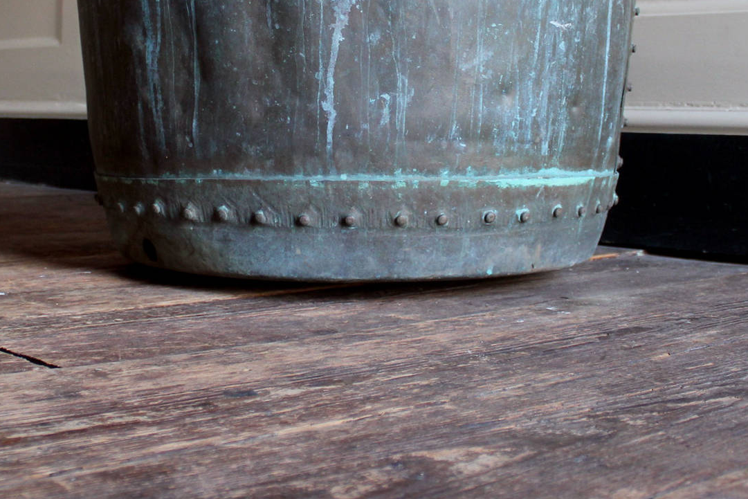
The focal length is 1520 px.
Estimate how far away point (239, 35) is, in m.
1.543
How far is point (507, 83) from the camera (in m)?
1.553
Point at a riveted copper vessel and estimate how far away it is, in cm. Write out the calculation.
Location: (357, 46)
Endpoints: (87, 55), (627, 41)
Size in the image = sqrt((627 - 87)**2 + (55 - 41)**2) = 540 px
Actual size ~ 55.0 cm
Distance = focal length * actual size / size in the image = 1520 * 55.0 / 540 = 154.8 cm
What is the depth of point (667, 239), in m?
1.971
